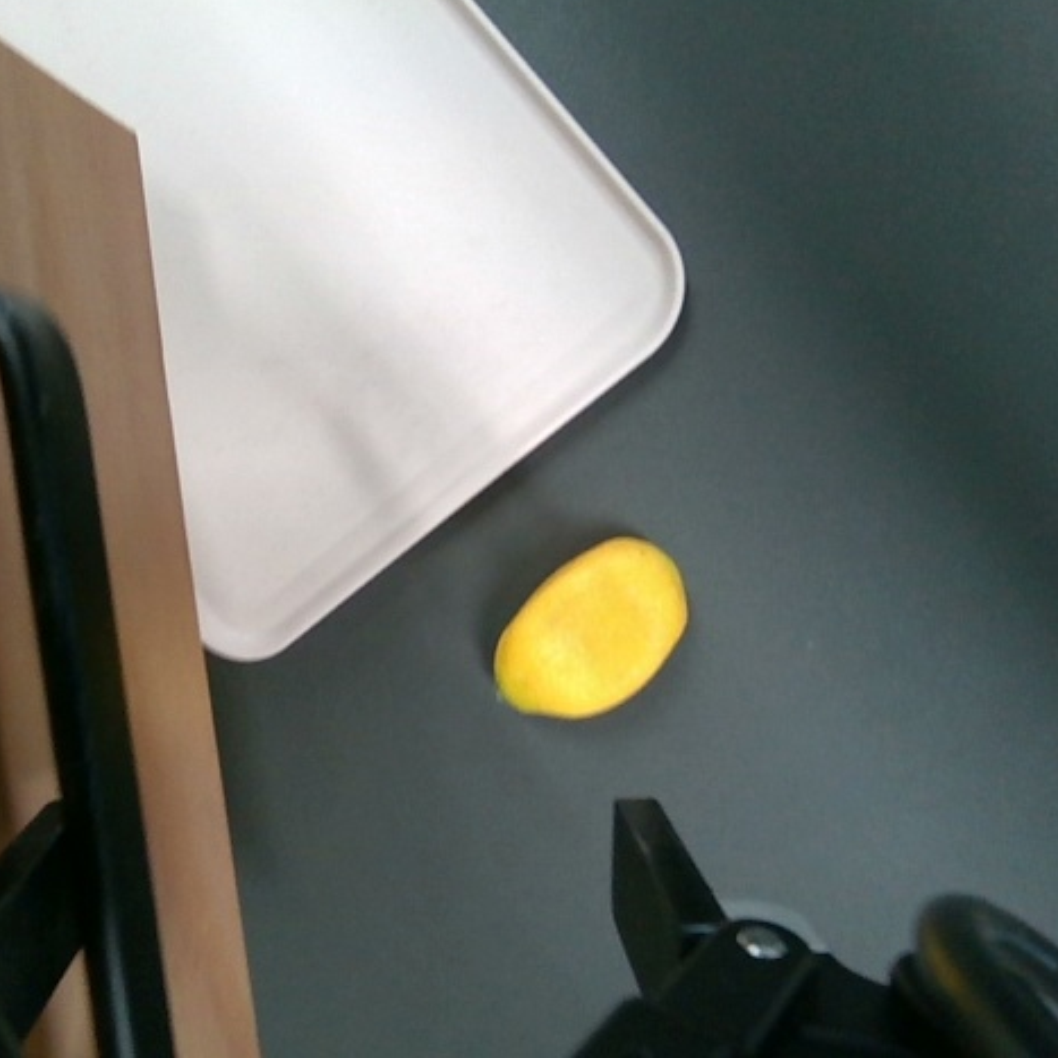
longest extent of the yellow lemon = 3.2in
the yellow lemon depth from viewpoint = 12.7in
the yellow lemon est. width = 2.1in
